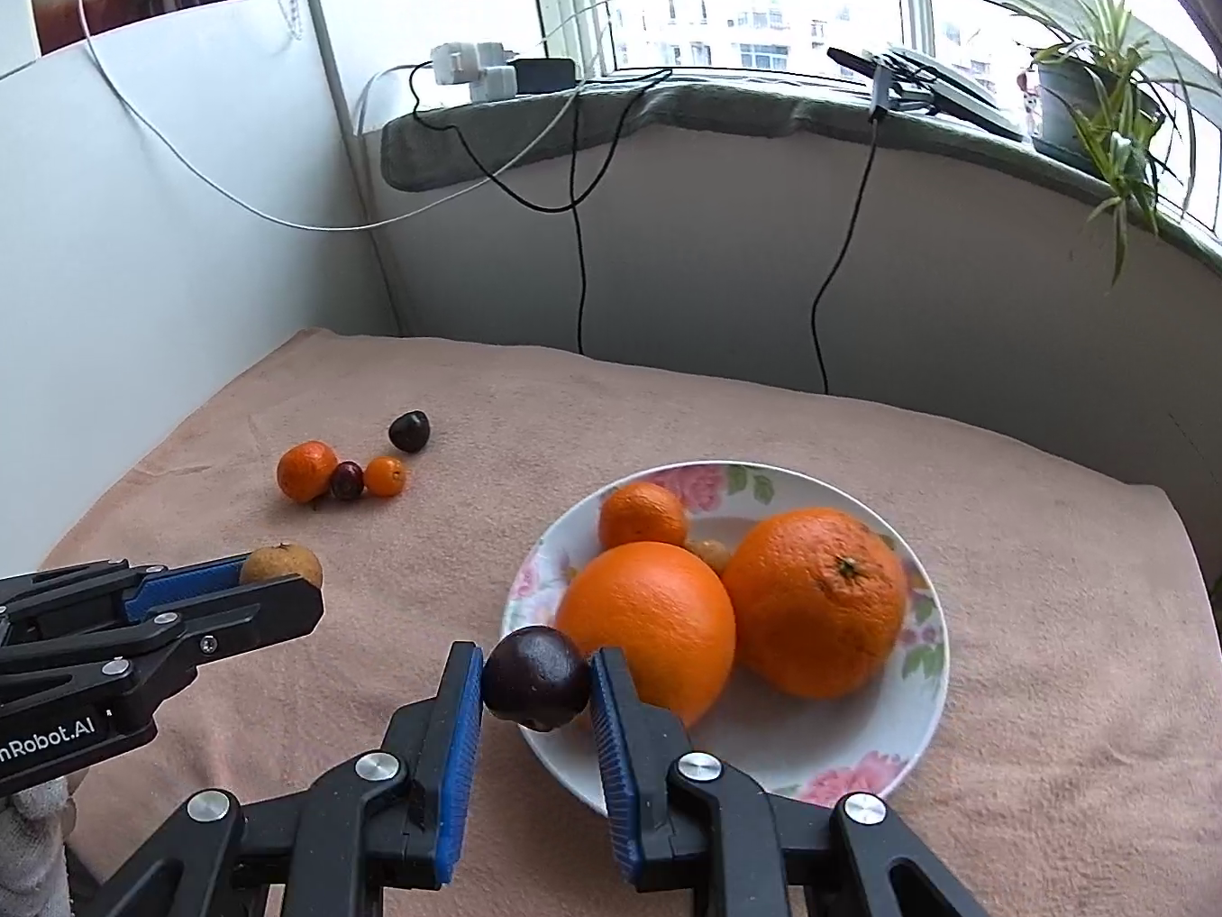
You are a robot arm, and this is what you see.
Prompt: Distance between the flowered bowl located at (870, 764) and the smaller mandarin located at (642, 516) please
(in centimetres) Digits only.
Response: 13.1

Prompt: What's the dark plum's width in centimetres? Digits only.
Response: 2.4

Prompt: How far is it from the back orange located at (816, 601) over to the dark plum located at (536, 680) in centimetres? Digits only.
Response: 10.8

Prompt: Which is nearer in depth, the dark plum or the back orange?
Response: dark plum

